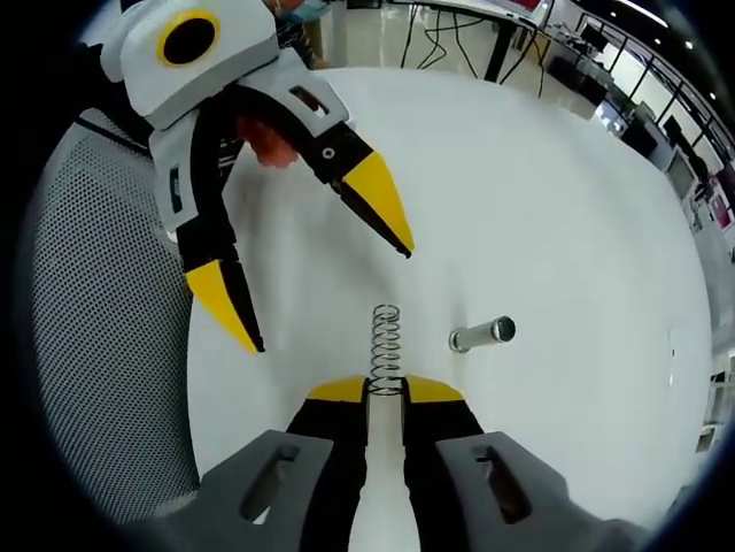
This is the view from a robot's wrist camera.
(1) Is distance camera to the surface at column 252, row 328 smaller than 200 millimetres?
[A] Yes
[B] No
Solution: A
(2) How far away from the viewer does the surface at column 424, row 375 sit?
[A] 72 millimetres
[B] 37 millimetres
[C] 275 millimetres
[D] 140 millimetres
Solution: D
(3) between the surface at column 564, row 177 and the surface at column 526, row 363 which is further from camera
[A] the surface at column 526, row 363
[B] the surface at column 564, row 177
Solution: B
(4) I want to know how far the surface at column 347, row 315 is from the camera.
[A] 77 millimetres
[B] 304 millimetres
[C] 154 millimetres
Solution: C
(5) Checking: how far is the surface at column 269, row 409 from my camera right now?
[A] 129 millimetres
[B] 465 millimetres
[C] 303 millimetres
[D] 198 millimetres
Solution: A
